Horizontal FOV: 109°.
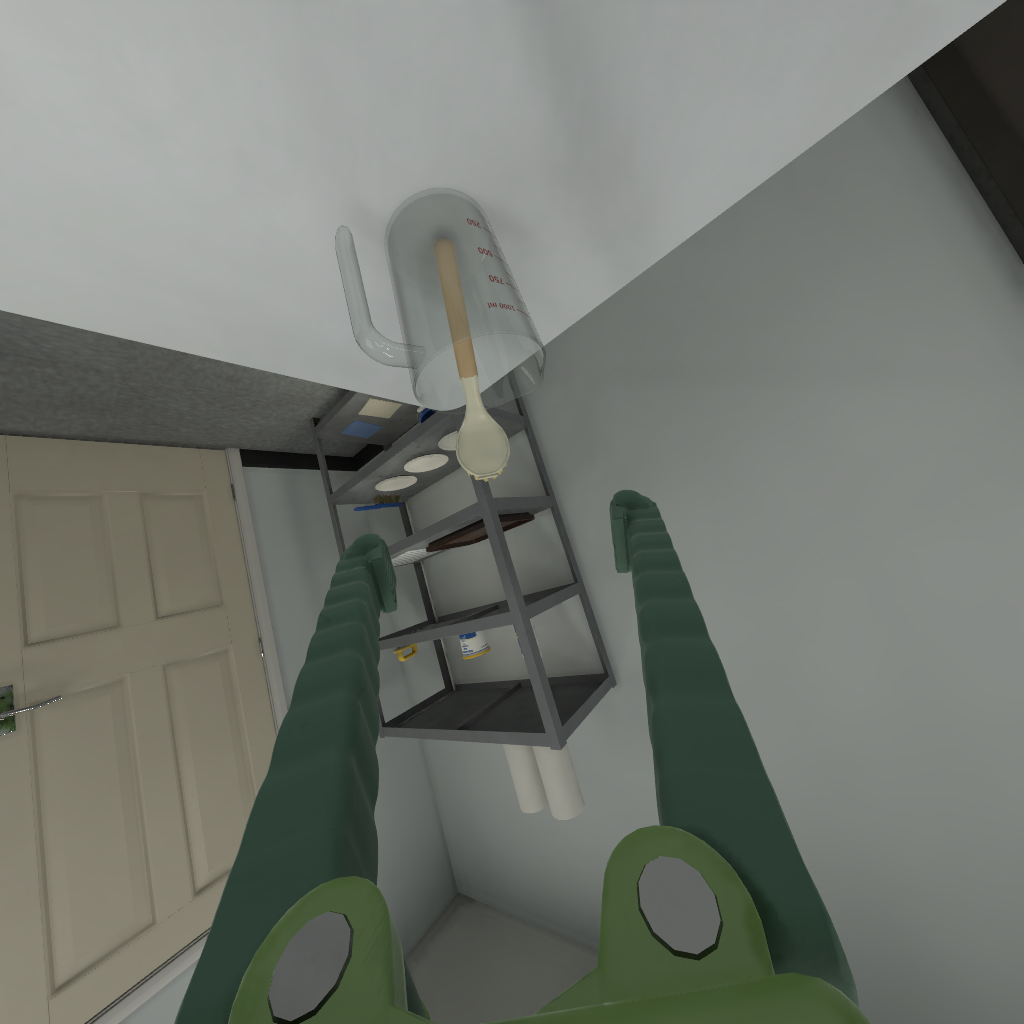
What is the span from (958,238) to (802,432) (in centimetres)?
50.8

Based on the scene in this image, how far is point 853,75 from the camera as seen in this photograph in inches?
12.01

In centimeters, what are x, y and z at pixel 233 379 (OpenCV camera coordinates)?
(-112.6, -53.6, 145.3)

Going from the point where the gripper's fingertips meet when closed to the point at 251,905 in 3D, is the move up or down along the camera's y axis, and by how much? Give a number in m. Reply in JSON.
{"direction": "down", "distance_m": 0.040}

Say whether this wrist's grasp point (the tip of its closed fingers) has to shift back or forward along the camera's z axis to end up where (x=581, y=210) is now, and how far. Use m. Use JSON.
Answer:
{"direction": "forward", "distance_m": 0.118}

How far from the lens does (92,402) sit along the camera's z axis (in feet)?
4.440

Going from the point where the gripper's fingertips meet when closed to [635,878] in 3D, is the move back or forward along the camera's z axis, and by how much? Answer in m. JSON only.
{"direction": "back", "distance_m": 0.186}

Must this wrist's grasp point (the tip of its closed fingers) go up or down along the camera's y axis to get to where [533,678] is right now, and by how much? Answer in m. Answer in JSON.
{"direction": "down", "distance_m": 0.493}

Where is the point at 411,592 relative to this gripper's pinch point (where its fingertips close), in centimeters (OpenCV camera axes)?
(-60.1, 46.8, 194.1)

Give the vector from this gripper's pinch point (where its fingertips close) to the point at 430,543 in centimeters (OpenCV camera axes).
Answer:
(-32.8, 11.1, 124.5)

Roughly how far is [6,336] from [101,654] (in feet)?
3.626

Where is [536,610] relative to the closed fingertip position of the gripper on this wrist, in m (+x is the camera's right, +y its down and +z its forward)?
(0.088, 0.308, 0.960)

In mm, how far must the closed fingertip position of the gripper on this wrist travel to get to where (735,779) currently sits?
181

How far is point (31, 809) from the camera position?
115.7 centimetres

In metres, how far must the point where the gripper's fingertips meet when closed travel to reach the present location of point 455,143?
0.297

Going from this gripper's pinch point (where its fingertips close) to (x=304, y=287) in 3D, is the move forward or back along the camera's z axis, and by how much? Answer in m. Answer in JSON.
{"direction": "forward", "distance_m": 0.109}

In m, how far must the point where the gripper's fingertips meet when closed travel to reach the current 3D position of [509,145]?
0.307

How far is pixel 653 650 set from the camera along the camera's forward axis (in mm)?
93

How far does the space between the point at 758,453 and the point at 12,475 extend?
8.685 ft

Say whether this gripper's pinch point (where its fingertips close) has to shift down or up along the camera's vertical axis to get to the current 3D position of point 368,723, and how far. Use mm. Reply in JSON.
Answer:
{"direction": "down", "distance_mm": 43}
